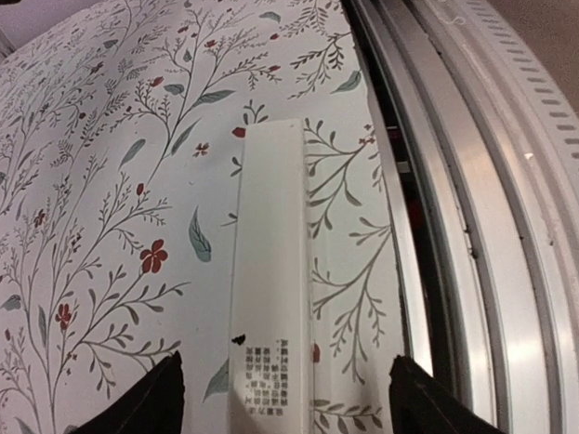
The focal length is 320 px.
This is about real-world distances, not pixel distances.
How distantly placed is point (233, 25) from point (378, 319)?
261 millimetres

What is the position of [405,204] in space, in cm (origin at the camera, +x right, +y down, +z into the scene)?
(5.7, -0.6, 14.8)

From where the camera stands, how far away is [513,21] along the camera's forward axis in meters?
0.194

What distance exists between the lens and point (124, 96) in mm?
229

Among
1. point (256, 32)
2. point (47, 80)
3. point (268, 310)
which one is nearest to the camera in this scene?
point (268, 310)

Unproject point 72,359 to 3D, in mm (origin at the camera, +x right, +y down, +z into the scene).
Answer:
(-122, 80, 137)

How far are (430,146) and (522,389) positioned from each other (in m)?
0.129

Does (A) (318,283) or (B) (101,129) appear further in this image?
(B) (101,129)

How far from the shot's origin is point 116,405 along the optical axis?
6.1 centimetres

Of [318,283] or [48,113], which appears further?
[48,113]

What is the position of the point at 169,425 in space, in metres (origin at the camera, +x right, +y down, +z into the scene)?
(-0.037, 0.064, 0.079)

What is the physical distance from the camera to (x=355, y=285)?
133 millimetres

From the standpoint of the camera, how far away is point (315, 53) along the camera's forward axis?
0.206m

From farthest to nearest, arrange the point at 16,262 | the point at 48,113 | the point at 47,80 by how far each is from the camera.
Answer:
the point at 47,80, the point at 48,113, the point at 16,262

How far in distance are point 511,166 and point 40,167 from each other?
0.345 meters

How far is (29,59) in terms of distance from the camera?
1.219 ft

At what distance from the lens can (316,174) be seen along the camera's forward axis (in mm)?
161

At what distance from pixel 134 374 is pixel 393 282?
0.130 m

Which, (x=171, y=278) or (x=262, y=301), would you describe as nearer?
(x=262, y=301)

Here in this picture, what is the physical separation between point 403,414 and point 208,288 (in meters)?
0.100

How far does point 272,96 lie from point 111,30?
0.967 ft

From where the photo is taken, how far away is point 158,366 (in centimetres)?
8.3

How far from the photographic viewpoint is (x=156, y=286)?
0.148 metres
